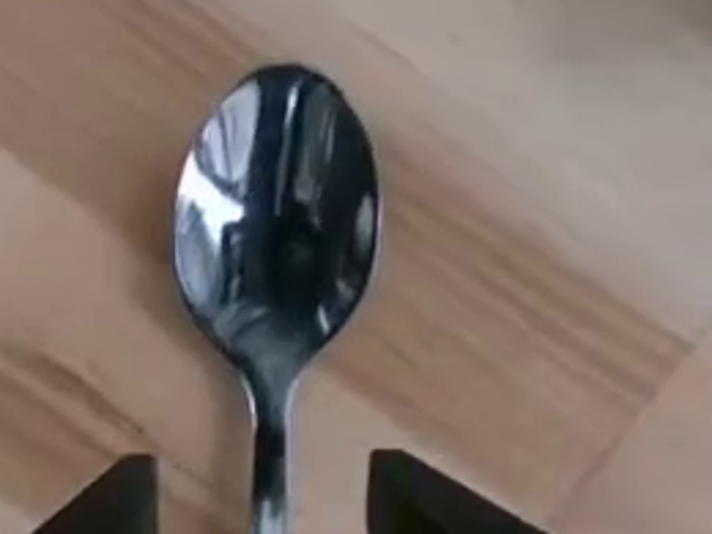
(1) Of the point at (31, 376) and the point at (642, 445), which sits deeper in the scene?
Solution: the point at (642, 445)
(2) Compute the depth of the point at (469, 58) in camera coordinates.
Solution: 143 millimeters
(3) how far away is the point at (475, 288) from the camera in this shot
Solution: 147 millimeters
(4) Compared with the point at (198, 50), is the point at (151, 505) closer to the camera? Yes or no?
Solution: yes
